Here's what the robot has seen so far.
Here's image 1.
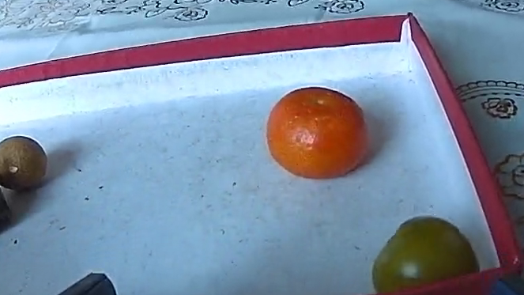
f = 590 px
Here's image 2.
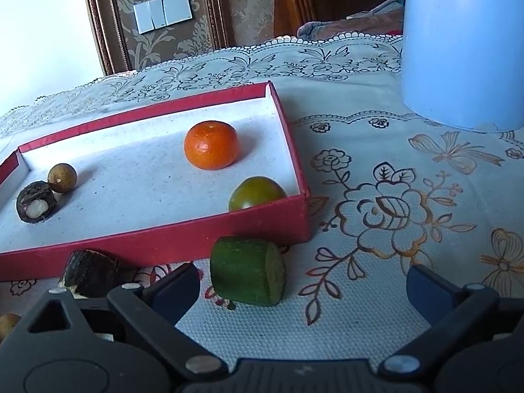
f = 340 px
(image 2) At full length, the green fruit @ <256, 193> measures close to 2.8 centimeters.
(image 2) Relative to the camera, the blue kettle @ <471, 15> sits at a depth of 23.8 centimeters.
